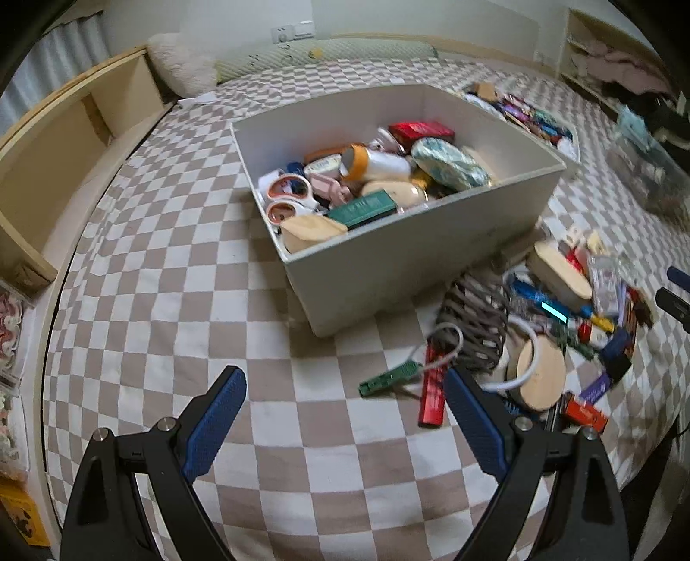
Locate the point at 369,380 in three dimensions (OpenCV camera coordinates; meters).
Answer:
(0.020, 0.065, 0.197)

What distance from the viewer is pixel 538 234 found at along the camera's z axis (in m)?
0.254

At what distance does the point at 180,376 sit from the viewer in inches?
8.08

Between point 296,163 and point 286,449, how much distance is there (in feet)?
1.157

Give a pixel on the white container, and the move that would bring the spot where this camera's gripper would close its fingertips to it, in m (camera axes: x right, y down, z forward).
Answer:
(410, 259), offset (0.049, -0.061, 0.057)

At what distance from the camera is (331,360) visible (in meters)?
0.220

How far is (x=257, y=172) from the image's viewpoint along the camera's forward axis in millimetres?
334

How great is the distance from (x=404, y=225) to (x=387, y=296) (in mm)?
81

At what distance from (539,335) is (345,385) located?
0.607 ft

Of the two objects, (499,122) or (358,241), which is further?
(499,122)

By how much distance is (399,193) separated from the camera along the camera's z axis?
253 mm

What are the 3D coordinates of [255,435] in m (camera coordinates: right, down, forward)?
(-0.070, 0.112, 0.183)

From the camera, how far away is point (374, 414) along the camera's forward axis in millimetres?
193

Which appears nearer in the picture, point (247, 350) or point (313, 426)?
point (313, 426)

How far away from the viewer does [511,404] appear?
182mm

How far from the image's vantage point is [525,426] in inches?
2.47

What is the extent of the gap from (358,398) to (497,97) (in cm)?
68.6

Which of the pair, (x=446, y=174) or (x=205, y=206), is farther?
(x=205, y=206)
